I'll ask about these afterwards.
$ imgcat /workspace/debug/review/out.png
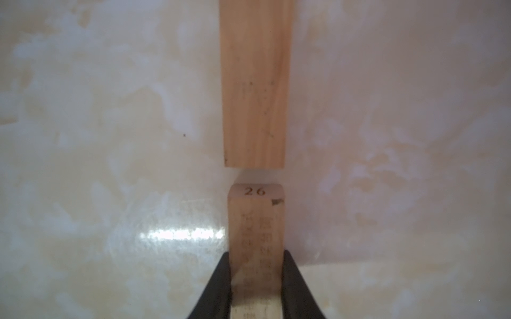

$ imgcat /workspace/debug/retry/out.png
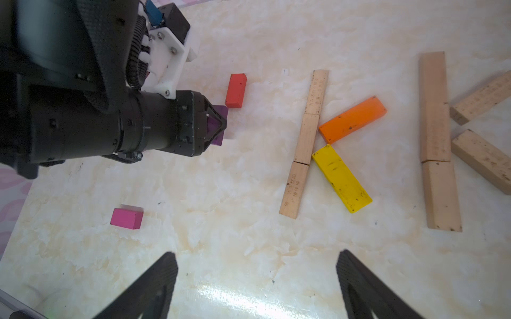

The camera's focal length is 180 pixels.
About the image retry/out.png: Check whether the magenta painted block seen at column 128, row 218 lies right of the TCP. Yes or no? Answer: No
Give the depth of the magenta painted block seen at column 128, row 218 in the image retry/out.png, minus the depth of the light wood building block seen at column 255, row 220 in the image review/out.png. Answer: 0.259 m
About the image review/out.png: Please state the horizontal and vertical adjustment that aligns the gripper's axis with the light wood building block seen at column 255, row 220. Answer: Right 0.001 m, up 0.033 m
